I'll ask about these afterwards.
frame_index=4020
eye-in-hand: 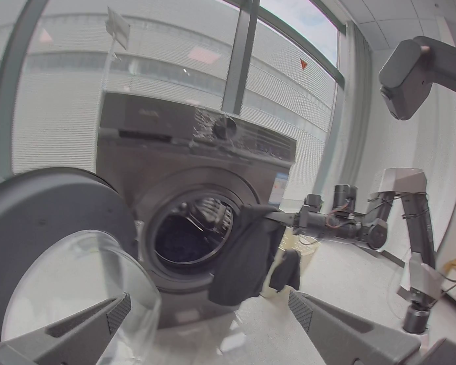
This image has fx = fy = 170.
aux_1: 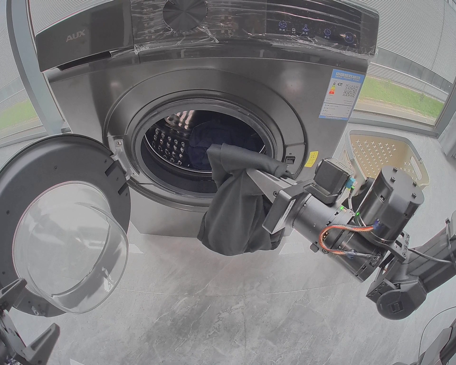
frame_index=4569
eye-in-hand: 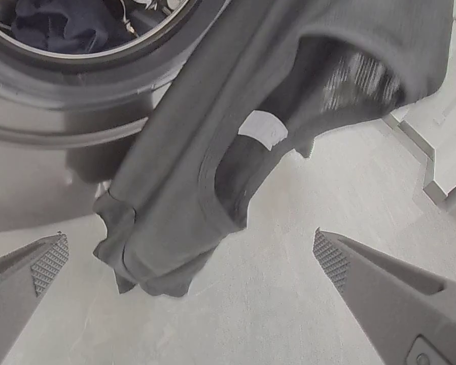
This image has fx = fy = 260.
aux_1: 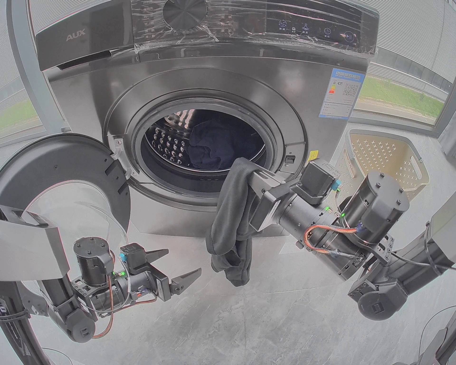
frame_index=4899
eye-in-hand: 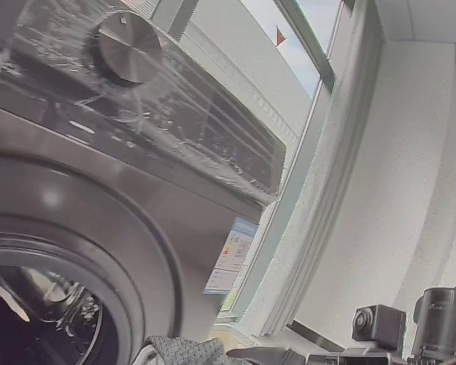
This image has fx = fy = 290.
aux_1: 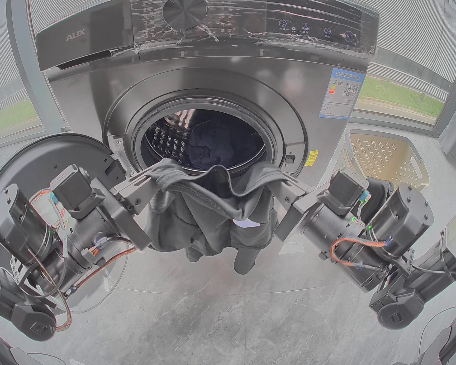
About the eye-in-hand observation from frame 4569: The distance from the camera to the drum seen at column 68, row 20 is 10.7 inches.
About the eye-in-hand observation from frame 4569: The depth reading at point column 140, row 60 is 11.9 inches.
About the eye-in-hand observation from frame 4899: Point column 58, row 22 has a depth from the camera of 6.3 inches.
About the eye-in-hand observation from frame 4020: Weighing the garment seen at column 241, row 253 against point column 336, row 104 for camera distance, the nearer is the garment seen at column 241, row 253.
